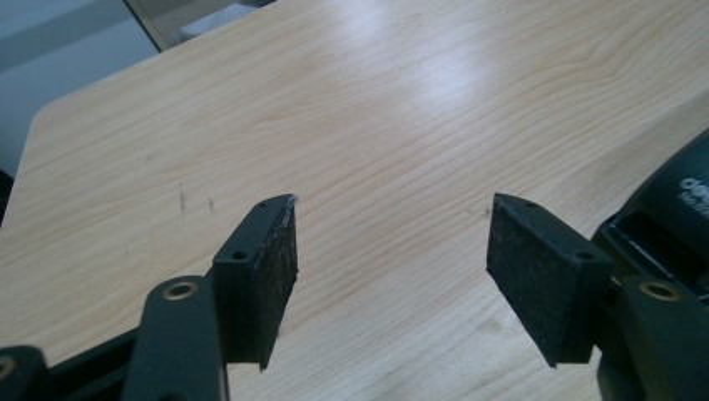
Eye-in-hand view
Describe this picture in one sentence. Two open black gripper jaws are held over a light wood-grain tabletop, with a dark object bearing pale lettering partly in view at the right edge.
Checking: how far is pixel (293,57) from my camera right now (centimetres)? 36.0 centimeters
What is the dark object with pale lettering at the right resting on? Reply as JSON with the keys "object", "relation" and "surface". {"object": "dark object with pale lettering", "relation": "on", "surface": "light wood-grain tabletop"}
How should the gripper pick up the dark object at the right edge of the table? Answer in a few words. Grip its sides firmly and lift.
